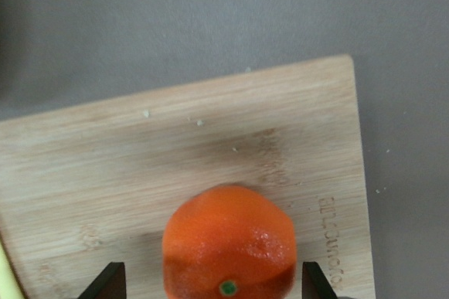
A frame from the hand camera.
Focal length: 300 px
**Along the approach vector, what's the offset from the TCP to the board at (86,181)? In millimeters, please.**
21

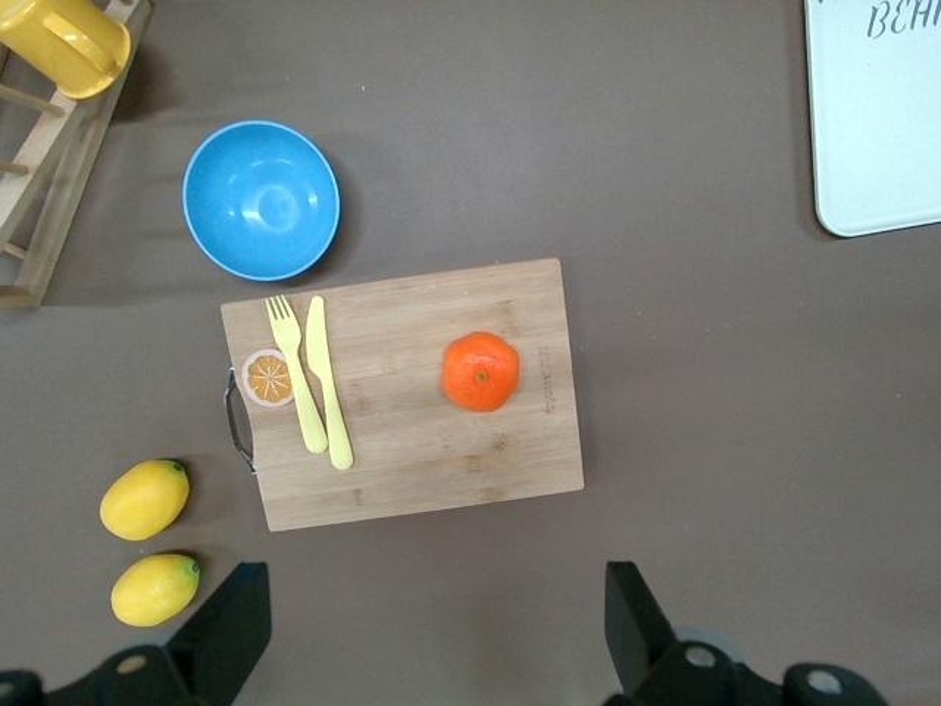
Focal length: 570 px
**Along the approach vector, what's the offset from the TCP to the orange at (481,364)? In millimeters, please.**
343

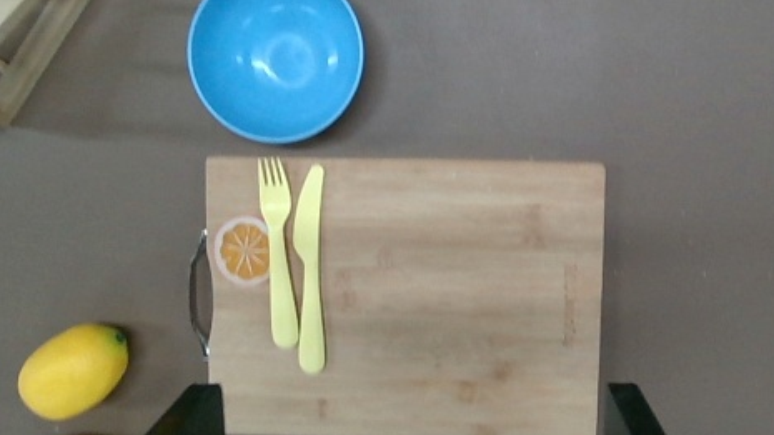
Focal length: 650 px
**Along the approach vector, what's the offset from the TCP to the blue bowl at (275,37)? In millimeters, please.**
372

